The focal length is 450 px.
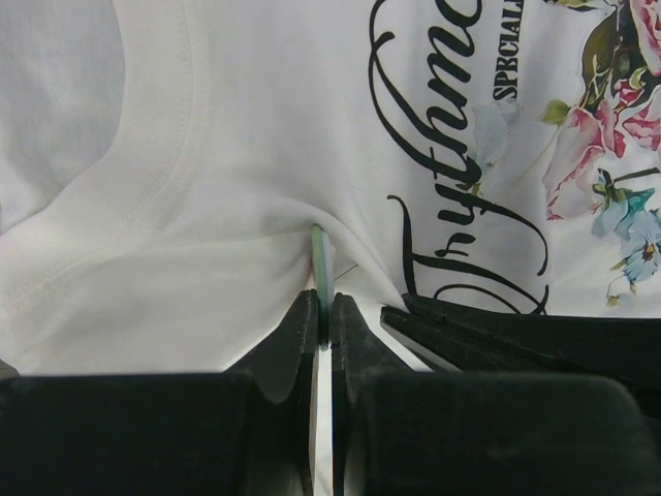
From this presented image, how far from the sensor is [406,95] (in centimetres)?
15.8

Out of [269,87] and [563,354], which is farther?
[269,87]

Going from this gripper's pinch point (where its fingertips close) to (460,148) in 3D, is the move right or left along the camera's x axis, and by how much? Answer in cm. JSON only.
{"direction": "right", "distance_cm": 5.2}

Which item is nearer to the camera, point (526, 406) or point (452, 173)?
point (526, 406)

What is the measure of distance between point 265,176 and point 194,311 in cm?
5.7

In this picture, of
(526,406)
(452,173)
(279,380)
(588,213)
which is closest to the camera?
(526,406)

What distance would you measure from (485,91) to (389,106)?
3.7cm

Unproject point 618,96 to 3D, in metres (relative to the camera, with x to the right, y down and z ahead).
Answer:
(0.115, -0.061, 0.177)

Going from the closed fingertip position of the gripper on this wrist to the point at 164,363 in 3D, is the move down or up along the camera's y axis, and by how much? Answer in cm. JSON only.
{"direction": "down", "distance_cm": 2.5}

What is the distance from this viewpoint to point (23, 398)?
33mm

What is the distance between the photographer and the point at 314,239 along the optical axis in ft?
0.513

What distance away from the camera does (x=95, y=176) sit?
0.143 m

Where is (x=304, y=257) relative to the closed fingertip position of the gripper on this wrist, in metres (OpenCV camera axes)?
(-0.007, -0.015, 0.014)

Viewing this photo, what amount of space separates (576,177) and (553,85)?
40mm

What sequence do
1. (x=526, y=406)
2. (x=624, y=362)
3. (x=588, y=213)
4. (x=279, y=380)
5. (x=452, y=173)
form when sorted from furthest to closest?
1. (x=588, y=213)
2. (x=452, y=173)
3. (x=624, y=362)
4. (x=279, y=380)
5. (x=526, y=406)

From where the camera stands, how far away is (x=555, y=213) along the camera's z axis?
0.188 meters

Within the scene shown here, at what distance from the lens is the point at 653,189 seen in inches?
7.70

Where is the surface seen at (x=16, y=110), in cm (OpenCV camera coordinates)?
(-9.5, -4.2, 13.4)

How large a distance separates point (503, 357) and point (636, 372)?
0.104ft

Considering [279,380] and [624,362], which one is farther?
[624,362]

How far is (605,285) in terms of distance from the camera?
21.0 cm

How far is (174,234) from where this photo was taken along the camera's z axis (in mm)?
152

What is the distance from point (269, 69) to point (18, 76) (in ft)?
0.245

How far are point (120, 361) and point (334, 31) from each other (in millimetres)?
139

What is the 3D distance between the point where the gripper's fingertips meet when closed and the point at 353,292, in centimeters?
2.0

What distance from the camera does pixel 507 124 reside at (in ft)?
0.557

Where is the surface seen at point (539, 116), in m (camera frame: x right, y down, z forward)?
(0.081, -0.051, 0.172)
